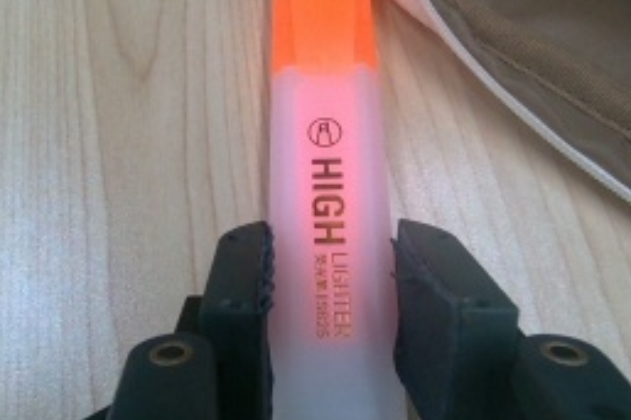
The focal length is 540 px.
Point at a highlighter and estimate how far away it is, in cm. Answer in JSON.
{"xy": [340, 408], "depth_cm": 8.1}
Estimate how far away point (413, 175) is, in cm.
12.3
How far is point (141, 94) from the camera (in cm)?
13.4
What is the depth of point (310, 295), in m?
0.087
